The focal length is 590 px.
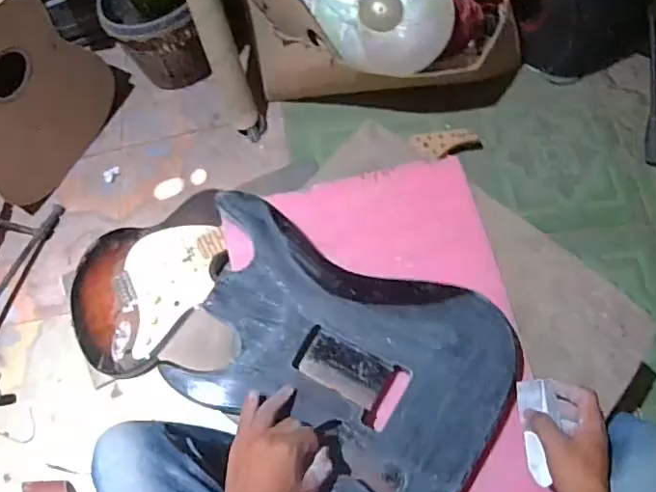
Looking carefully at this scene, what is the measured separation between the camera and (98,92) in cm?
130.4

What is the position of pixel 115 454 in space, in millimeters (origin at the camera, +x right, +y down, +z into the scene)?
(-229, 216, 575)

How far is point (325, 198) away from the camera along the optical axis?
0.801 m

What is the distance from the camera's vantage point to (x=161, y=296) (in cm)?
113.3

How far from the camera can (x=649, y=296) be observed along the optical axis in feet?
3.685

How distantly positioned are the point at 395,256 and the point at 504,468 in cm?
29.9

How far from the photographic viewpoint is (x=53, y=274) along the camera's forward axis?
48.64 inches

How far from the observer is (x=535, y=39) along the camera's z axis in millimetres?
1309

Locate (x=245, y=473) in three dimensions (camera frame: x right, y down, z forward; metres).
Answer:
(-0.082, 0.221, 0.547)

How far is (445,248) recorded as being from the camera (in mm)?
767

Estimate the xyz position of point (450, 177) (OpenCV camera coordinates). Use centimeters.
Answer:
(16.7, -9.6, 80.0)

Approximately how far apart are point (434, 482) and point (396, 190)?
0.386m

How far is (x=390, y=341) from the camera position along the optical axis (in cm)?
67.4

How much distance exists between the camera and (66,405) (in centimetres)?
111.2
